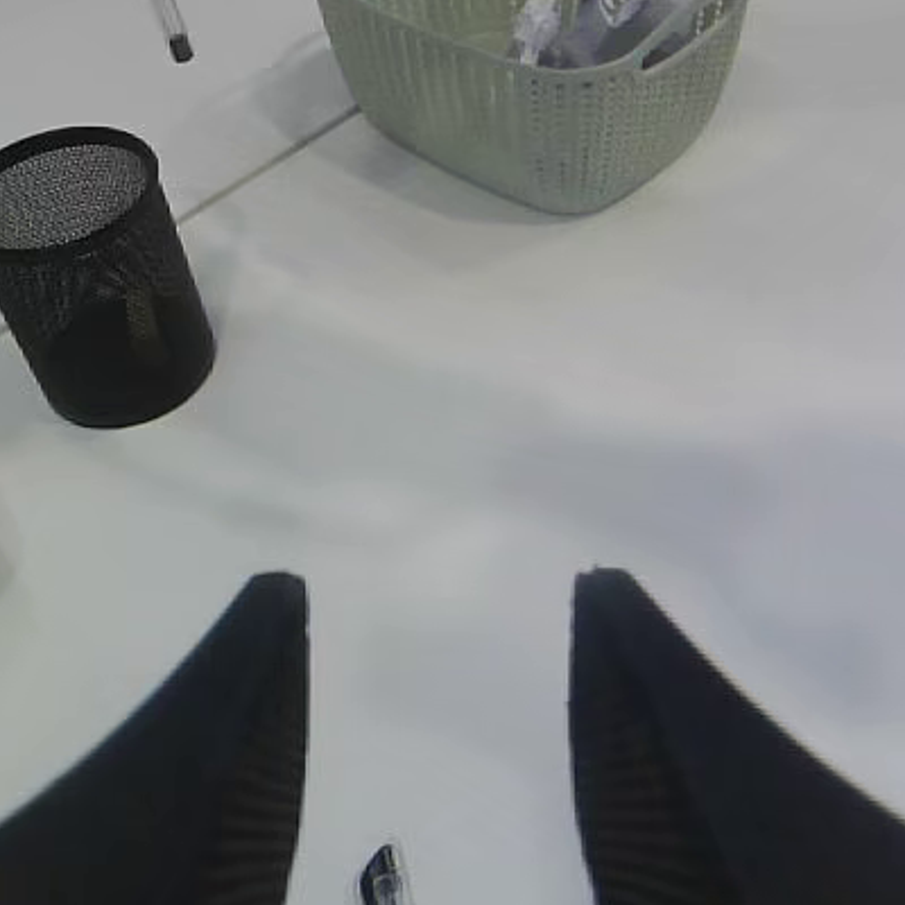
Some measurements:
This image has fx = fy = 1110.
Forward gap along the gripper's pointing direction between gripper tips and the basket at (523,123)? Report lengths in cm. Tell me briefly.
Looks like 42.3cm.

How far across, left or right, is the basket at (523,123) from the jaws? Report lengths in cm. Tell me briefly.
That's 4.5cm to the right.

